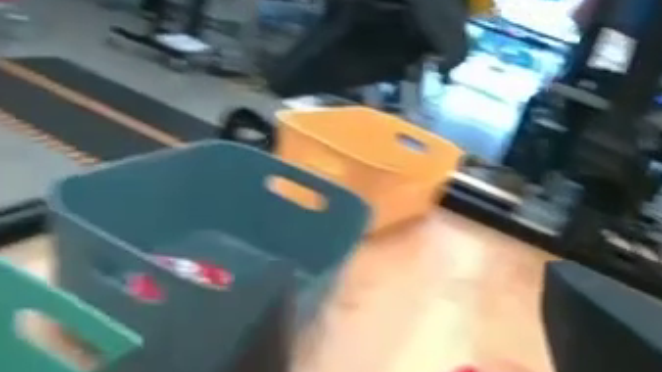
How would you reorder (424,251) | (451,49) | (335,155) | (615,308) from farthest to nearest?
(424,251), (335,155), (451,49), (615,308)

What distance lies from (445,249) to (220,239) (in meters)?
0.246

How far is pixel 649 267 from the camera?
718mm

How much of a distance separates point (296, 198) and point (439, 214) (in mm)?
256

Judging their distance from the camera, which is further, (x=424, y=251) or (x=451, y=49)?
(x=424, y=251)

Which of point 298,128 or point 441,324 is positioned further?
point 298,128

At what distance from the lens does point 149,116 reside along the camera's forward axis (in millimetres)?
3036

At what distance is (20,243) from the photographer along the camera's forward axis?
17.32 inches

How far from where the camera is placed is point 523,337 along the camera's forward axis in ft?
1.706

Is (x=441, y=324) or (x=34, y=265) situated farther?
(x=441, y=324)

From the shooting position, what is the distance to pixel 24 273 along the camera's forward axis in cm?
27.0

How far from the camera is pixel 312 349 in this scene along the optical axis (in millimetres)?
422

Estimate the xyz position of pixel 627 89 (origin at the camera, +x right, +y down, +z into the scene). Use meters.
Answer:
(0.315, -0.103, 0.655)

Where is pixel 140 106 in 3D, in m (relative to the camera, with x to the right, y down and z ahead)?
(-0.927, -0.387, 3.144)

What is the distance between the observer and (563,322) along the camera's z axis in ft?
0.315

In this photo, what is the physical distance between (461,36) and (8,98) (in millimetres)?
2800

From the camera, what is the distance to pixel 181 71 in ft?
12.959

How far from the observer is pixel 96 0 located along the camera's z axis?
4.925m

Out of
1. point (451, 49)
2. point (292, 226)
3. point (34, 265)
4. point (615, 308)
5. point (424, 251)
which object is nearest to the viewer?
point (615, 308)

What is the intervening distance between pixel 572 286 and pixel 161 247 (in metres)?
0.410

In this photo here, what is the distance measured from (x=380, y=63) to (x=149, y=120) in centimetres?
280.1

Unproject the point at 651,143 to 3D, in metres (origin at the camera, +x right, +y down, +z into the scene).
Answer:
(0.351, -0.046, 0.674)

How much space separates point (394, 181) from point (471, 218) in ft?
0.716
